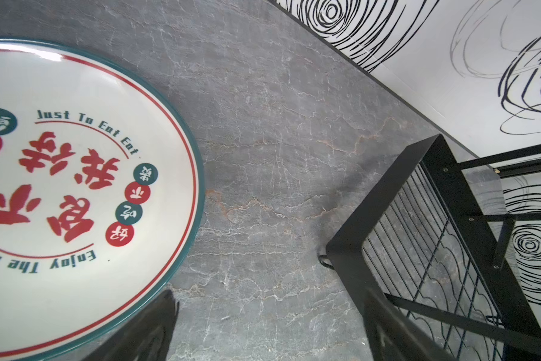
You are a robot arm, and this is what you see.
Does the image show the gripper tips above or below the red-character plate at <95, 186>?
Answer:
In the image, the gripper tips are below the red-character plate at <95, 186>.
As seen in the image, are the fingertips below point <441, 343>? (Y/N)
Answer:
N.
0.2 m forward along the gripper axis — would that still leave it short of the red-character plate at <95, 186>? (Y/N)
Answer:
N.
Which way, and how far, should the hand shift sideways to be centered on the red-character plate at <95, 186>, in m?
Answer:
0.141 m to the left, roughly.
